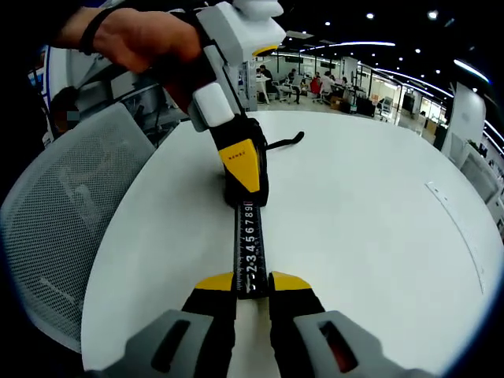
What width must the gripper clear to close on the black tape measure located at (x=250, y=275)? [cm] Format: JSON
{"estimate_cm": 2}
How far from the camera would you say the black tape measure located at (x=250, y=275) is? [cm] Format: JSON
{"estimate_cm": 11}
